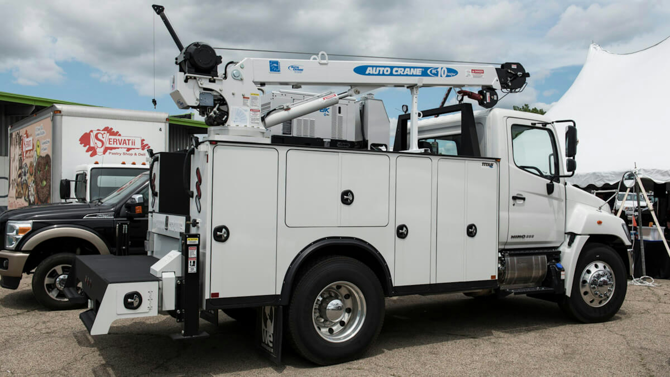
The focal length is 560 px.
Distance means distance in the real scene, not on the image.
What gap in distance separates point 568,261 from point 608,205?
4.96 ft

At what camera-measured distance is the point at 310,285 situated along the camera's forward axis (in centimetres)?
519

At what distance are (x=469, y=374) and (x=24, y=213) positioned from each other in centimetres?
635

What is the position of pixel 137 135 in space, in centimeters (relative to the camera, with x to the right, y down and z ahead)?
(-410, -109, 1166)

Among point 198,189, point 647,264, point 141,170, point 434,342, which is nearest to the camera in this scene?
point 198,189

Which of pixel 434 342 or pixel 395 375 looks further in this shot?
pixel 434 342

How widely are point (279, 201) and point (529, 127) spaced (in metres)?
3.81

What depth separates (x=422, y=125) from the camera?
7801 millimetres

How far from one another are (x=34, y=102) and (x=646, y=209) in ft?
58.2

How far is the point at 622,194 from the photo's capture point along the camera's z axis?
43.8 ft

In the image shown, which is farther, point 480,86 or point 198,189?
point 480,86

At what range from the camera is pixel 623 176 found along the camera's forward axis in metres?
12.6

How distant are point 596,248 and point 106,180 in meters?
7.93

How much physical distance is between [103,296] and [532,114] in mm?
5705

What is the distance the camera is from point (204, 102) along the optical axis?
545 cm

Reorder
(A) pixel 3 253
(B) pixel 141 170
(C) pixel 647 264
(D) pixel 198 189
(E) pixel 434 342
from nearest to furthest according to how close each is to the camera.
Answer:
(D) pixel 198 189 → (E) pixel 434 342 → (A) pixel 3 253 → (B) pixel 141 170 → (C) pixel 647 264

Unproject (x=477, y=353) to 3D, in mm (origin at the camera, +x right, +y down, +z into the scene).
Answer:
(1520, 1760, 5984)

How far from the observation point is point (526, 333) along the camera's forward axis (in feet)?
22.8

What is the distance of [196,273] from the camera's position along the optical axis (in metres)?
4.80

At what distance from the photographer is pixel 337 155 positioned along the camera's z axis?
545 cm

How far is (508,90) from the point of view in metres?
7.30

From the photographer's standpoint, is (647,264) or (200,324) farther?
(647,264)

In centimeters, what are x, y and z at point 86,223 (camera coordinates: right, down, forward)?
(-349, 49, 791)
